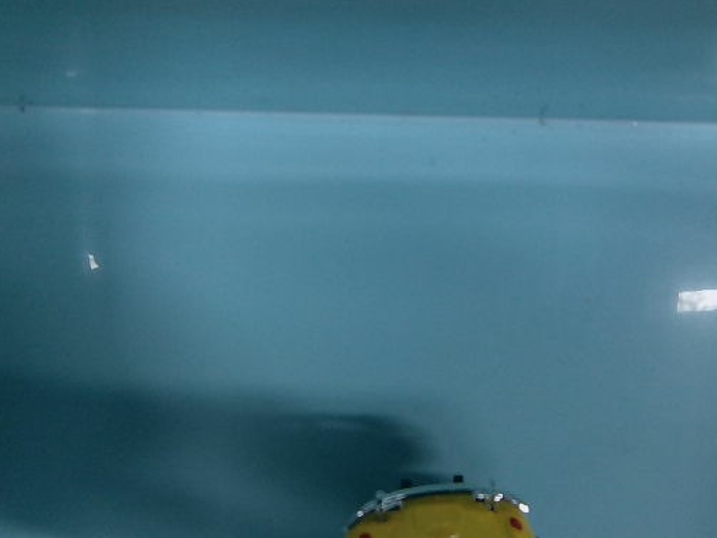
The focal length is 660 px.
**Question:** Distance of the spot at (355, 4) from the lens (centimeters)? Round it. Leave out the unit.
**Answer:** 16

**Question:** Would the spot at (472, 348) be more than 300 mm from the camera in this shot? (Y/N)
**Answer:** N

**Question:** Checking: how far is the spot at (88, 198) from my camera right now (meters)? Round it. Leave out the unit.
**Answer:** 0.17

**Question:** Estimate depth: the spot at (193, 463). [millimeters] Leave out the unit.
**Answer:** 182

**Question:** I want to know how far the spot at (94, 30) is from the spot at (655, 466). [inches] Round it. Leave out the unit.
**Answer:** 7

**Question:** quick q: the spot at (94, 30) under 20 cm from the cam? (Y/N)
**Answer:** Y

